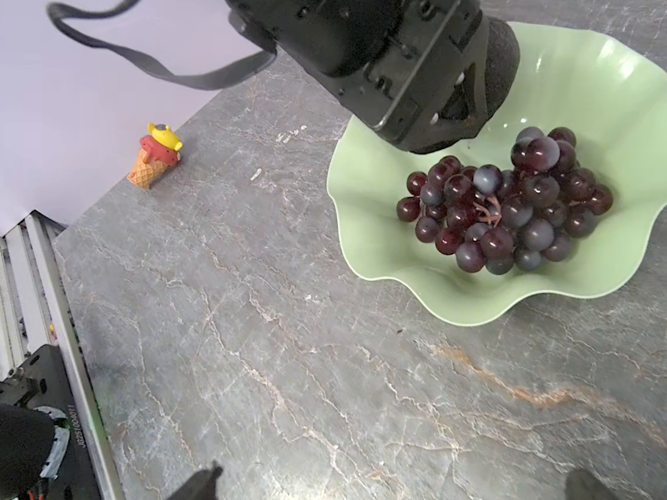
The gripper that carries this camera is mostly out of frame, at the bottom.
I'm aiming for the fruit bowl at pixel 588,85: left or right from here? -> From what I can see, right.
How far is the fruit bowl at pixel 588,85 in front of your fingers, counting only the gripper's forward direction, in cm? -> Still 24.3 cm.
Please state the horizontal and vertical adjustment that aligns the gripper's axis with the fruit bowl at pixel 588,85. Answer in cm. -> It's 14.4 cm to the right and 6.5 cm up.
